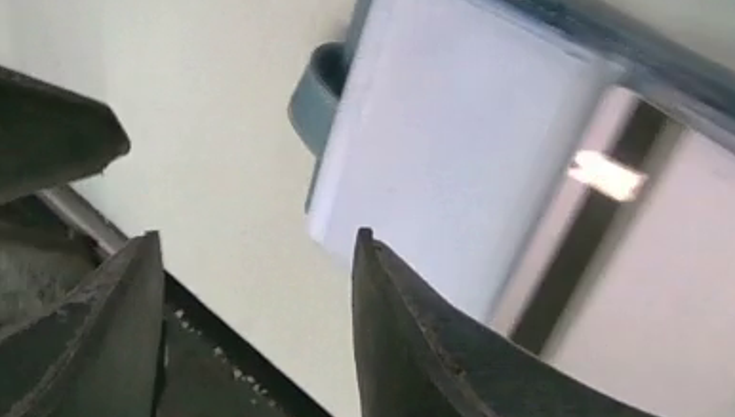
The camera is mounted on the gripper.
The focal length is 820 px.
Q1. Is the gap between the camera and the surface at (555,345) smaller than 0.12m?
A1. no

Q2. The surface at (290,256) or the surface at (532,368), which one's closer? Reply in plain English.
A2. Comparing the surface at (532,368) and the surface at (290,256), the smaller distance from the camera belongs to the surface at (532,368).

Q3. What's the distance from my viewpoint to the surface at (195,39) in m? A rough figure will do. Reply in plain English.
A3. From where the picture was taken, the surface at (195,39) is about 0.30m away.

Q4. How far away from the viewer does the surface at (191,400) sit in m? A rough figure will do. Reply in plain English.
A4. The surface at (191,400) appears at a camera distance of 0.38m.

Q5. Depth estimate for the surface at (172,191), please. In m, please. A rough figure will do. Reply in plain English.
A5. The surface at (172,191) sits 0.34m from the camera.

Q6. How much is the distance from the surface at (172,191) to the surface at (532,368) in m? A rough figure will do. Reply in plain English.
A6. The straight-line distance between the surface at (172,191) and the surface at (532,368) is 0.27m.

